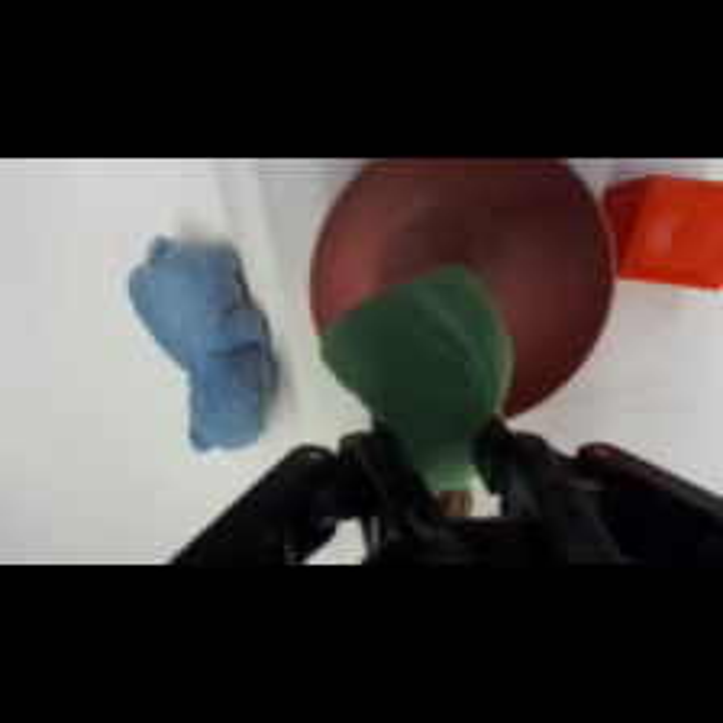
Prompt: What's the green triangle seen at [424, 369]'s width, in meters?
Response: 0.06

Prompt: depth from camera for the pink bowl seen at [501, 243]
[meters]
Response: 0.27

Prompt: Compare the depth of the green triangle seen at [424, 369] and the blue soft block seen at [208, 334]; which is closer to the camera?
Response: green triangle

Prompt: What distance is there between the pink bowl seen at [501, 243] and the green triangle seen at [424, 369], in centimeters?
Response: 17

